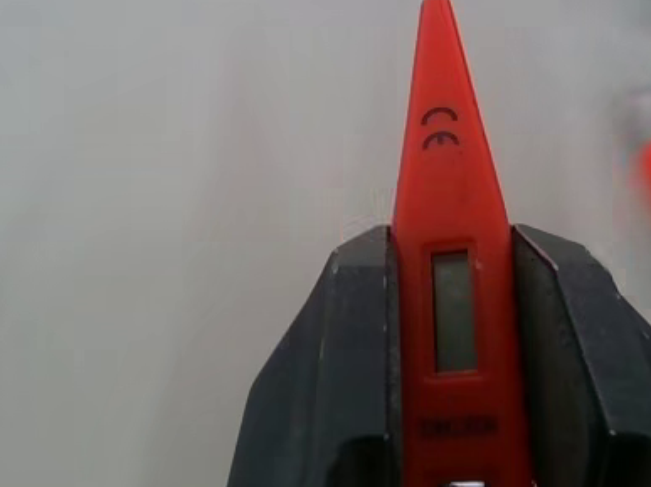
[request] Which one is less deep in the scene, pixel [397, 336] or pixel [243, 205]?
[reply] pixel [397, 336]
[request] Distance of the spot located at [443, 299] from the lens?
[reply] approximately 8.3 cm
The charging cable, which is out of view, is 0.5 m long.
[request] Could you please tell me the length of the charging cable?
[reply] 0.5 m
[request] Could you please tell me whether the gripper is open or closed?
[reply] Closed around an object
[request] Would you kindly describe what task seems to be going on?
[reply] The gripper seems to be holding a red, tapered tool with a small window over a pale surface.
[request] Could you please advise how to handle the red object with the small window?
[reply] Gently, avoiding pressure on the window
